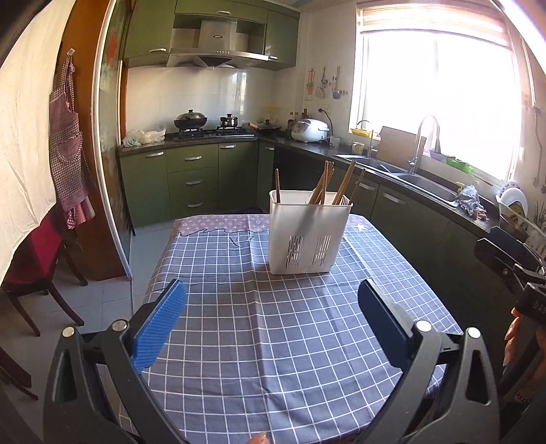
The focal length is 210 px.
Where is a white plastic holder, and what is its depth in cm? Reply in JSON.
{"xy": [306, 235], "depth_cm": 37.0}
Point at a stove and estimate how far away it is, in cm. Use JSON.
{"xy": [234, 131], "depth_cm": 191.4}
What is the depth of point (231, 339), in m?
0.279
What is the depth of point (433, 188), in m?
0.988
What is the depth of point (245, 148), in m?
1.858
